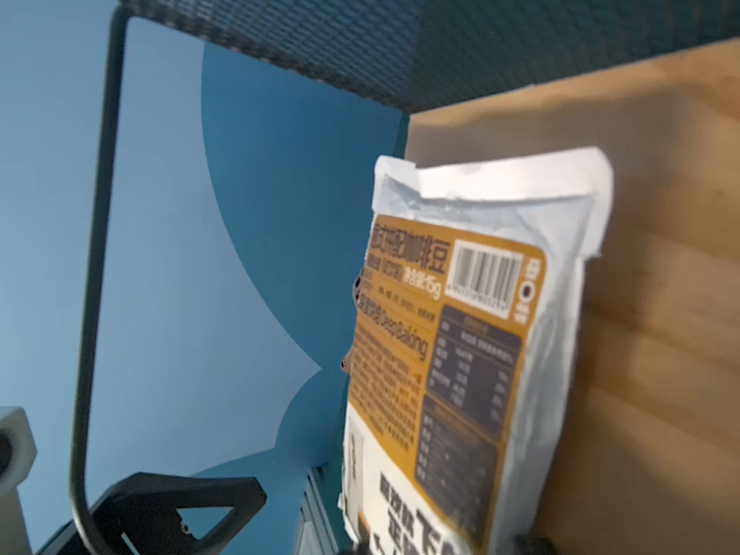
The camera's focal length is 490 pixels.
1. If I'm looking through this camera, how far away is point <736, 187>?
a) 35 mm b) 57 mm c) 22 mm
b
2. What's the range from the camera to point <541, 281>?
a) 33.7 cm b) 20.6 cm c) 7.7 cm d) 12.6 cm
c
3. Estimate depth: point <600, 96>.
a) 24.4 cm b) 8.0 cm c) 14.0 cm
b
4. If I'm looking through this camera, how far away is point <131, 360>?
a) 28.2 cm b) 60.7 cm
b
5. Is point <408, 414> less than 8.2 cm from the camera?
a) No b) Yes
a
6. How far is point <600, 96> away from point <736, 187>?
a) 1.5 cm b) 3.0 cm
b
